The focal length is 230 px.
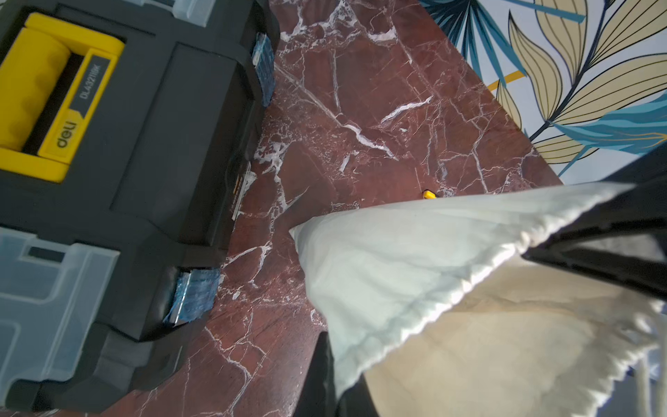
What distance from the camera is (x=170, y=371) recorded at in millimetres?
217

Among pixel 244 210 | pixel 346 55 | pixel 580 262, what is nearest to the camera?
pixel 580 262

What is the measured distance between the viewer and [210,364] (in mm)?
321

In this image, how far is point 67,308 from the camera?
156 mm

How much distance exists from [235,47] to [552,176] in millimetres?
618

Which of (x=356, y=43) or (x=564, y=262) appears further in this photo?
(x=356, y=43)

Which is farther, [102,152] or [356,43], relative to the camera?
[356,43]

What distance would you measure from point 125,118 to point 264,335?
0.958 ft

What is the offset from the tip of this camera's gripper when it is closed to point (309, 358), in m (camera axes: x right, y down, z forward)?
(-0.035, 0.158, 0.249)

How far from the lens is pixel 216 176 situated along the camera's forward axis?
0.24m

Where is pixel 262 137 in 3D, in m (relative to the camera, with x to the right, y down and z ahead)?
(-0.119, -0.111, 0.392)

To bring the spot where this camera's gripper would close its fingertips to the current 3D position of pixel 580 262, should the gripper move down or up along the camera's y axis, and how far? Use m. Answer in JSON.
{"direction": "up", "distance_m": 0.030}

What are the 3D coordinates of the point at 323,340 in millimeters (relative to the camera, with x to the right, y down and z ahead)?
(-3, 45, 84)

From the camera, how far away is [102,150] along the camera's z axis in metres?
0.18

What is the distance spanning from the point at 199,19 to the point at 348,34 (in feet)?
1.09

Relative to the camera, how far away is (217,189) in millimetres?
246

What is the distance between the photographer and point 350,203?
39.9 centimetres

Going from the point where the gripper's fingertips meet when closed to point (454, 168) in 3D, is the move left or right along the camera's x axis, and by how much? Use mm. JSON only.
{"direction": "right", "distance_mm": 233}

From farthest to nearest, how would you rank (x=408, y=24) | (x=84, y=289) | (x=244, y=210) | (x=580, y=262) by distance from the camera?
(x=408, y=24), (x=244, y=210), (x=84, y=289), (x=580, y=262)

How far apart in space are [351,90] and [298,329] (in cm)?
39.6

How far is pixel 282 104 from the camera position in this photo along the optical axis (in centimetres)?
40.9

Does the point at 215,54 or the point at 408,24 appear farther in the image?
the point at 408,24

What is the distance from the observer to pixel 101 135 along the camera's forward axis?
0.18 meters

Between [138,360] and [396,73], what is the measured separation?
1.752ft

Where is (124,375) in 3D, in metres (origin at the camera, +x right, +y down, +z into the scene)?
(-0.149, 0.112, 0.166)

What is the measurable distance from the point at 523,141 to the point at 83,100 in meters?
0.68

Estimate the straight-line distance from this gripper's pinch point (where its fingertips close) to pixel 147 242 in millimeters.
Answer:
163
